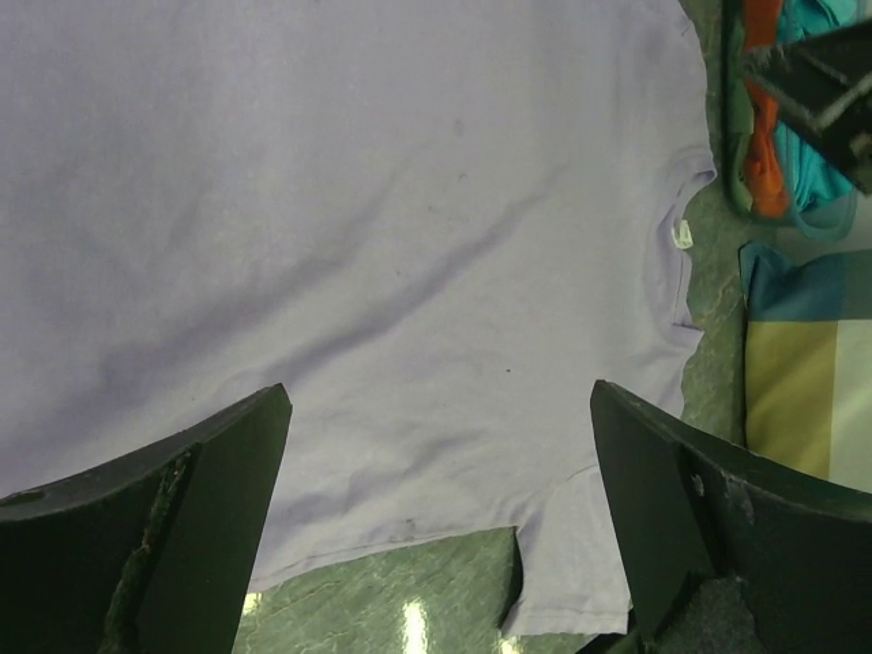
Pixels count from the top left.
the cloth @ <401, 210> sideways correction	1 in left
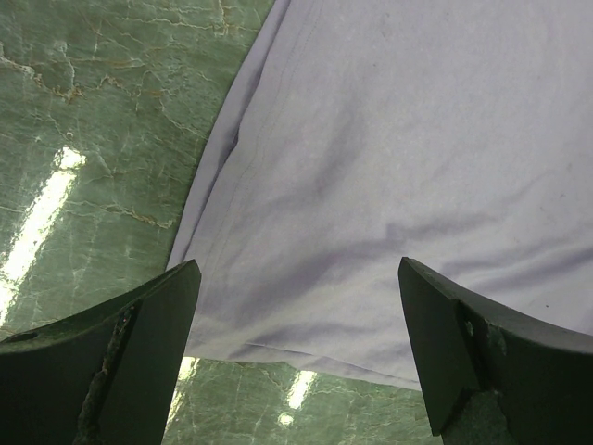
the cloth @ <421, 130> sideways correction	4 in right
